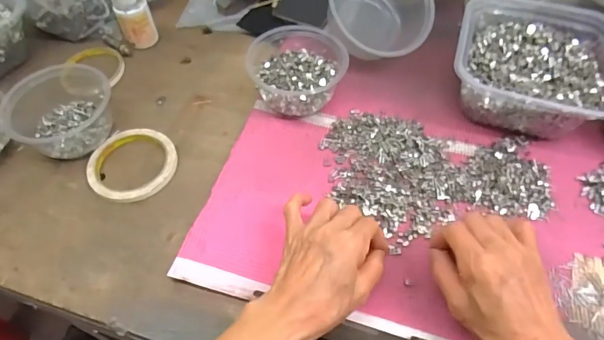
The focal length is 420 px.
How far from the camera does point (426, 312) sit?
1.237 feet

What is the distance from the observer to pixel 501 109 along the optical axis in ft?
1.503

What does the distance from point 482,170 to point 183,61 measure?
16.20 inches

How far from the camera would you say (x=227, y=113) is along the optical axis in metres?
0.535

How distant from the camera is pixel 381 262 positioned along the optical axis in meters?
0.375

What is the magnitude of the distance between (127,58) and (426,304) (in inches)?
19.59

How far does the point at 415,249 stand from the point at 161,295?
0.249 metres

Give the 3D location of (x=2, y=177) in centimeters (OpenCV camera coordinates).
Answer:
(-34.3, 0.9, 48.3)

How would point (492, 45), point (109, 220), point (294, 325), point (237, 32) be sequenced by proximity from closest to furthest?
point (294, 325) < point (109, 220) < point (492, 45) < point (237, 32)

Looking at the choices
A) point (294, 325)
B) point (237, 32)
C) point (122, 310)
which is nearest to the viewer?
point (294, 325)

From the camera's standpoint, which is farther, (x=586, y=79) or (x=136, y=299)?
(x=586, y=79)

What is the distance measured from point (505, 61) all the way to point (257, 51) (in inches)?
11.52

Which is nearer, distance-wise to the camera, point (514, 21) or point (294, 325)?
point (294, 325)

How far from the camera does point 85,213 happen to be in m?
0.451

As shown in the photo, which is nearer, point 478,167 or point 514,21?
point 478,167

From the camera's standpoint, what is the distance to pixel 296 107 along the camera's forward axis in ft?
1.623

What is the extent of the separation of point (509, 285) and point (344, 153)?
225 millimetres

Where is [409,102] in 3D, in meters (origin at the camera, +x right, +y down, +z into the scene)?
(0.135, -0.084, 0.526)

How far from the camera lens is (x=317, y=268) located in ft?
1.078

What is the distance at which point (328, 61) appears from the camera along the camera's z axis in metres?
0.515

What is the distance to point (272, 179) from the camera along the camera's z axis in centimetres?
46.9

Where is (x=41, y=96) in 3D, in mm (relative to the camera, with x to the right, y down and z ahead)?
(-330, -93, 534)

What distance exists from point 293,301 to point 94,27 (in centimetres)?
51.2
